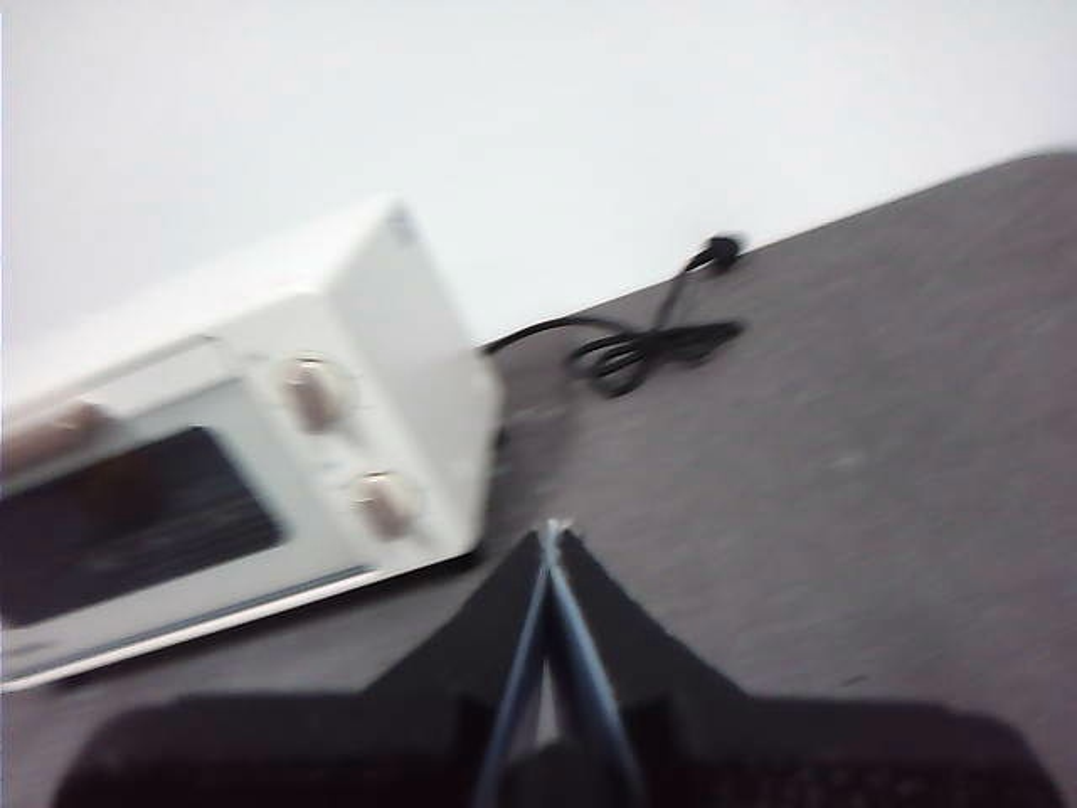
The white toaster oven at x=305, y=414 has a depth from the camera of 0.39 m.
